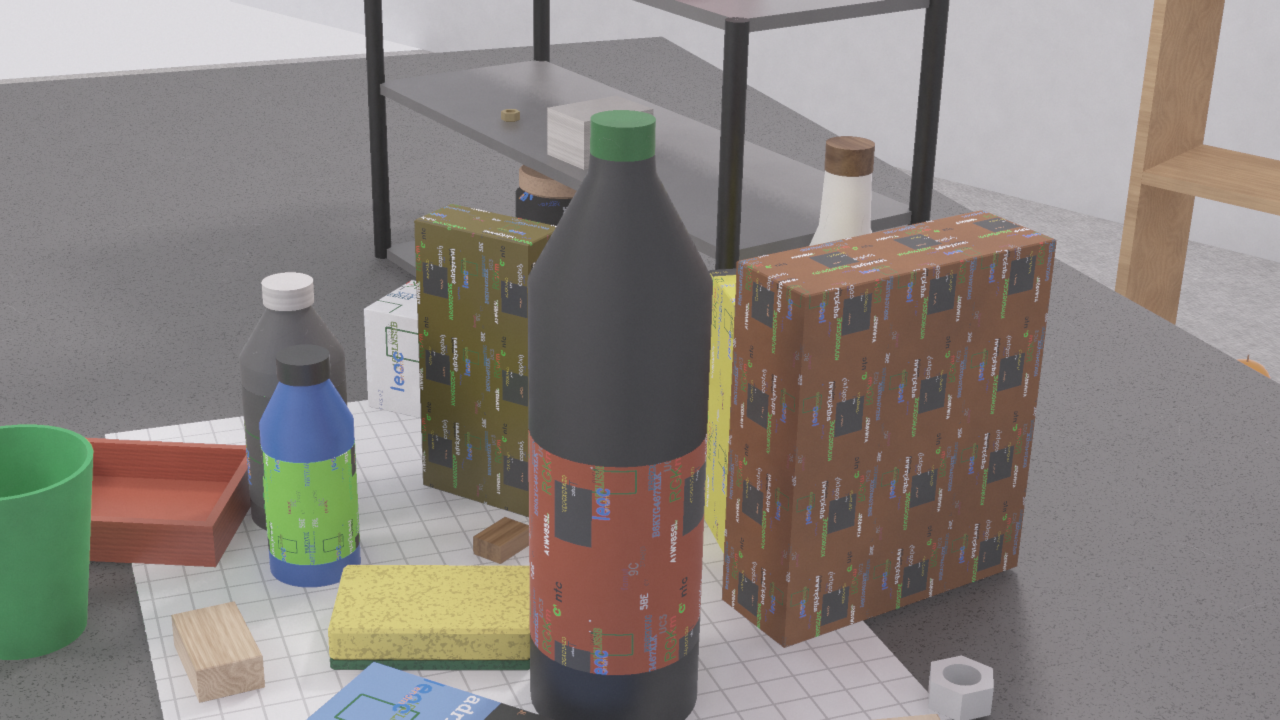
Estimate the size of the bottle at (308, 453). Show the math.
Actual span ≈ 14.1 cm
Endpoints: (301, 345), (317, 586)
Apparent span = √((317 − 301)² + (586 − 345)²) = 242 px
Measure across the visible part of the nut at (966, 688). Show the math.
Actual span ≈ 3.3 cm
Endpoints: (928, 688), (993, 688)
Apparent span = 993 − 928 = 65 px
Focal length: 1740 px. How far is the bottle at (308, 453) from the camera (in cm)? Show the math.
Depth = focal length × actual span ÷ apparent span = 1740 × 14.1 ÷ 242 = 101.4 cm
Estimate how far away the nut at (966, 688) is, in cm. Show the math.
Depth = focal length × actual span ÷ apparent span = 1740 × 3.3 ÷ 65 = 88.3 cm
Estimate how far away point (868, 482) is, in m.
0.950
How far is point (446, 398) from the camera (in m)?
1.093
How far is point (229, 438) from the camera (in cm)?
118.8
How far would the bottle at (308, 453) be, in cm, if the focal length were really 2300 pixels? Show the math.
Depth = focal length × actual span ÷ apparent span = 2300 × 14.1 ÷ 242 = 134.0 cm
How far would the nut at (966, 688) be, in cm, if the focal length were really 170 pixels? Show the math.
Depth = focal length × actual span ÷ apparent span = 170 × 3.3 ÷ 65 = 8.6 cm
